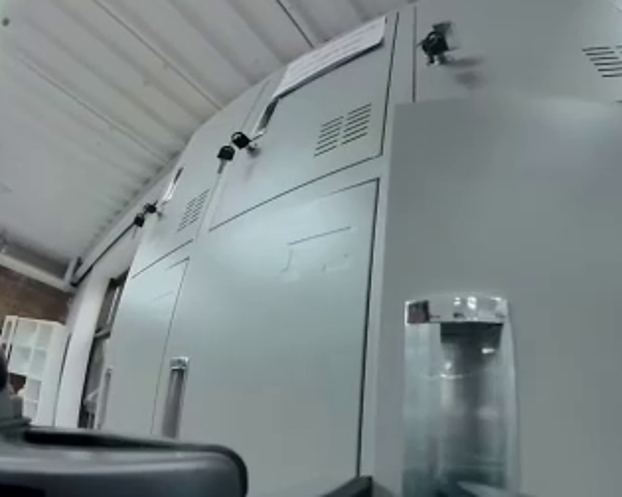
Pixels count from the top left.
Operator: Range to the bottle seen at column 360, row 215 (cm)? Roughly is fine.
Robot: No bottle visible.
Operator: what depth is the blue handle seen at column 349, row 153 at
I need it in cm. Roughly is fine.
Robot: Not in frame.
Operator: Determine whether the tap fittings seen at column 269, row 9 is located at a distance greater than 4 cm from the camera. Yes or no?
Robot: Can't see any tap fittings.
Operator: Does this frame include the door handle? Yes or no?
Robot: Yes.
